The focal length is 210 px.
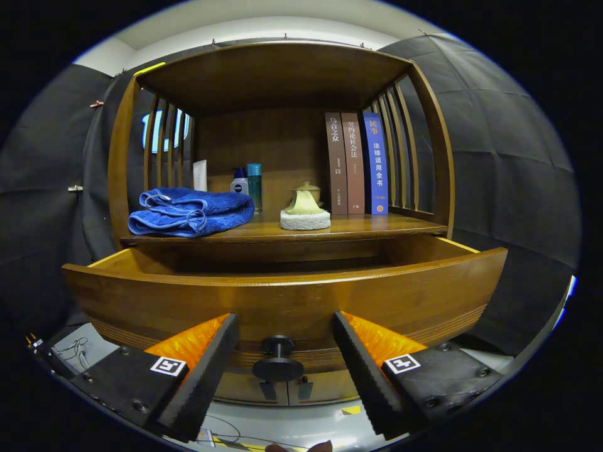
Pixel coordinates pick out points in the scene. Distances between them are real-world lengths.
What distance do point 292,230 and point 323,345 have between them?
0.18 m

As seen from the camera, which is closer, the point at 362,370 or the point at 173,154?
the point at 362,370

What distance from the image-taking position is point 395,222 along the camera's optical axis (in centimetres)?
32.3

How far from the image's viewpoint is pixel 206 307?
130mm

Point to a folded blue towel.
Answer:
(190, 212)

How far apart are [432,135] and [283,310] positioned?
0.37 meters

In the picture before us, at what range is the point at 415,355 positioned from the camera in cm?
6.4

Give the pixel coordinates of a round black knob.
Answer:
[277,360]

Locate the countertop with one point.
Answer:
(357, 227)

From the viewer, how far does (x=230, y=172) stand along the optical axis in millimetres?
564

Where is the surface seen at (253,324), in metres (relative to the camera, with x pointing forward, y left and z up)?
(0.135, 0.035, -0.085)

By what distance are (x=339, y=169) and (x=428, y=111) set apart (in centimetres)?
24.1

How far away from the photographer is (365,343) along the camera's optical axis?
0.09m

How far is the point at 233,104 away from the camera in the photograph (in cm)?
47.2

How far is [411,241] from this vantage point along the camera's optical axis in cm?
32.5

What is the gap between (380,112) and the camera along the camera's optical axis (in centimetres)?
43.5

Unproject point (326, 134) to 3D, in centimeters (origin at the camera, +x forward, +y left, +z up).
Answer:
(41.5, -5.8, 23.3)

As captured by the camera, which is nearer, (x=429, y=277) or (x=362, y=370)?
(x=362, y=370)

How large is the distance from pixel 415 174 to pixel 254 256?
37.4 centimetres

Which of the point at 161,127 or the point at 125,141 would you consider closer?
the point at 125,141
